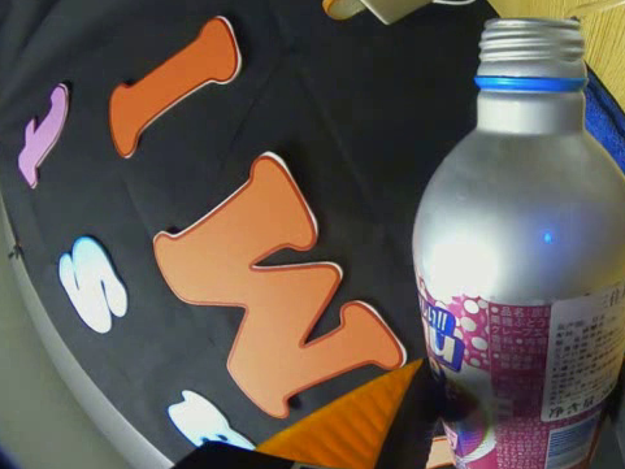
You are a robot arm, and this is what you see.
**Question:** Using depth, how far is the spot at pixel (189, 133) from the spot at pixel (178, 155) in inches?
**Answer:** Best guess: 1.8in.

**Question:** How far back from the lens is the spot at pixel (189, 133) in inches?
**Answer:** 27.1in from the camera.

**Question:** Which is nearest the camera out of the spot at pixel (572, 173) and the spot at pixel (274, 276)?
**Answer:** Pretty sure it's the spot at pixel (572, 173).

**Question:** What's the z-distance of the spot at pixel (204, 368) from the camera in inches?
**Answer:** 29.5in or so.

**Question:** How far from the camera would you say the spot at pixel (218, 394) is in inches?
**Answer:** Estimated at 29.5in.

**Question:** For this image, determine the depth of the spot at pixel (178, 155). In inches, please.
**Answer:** That's 27.8in.

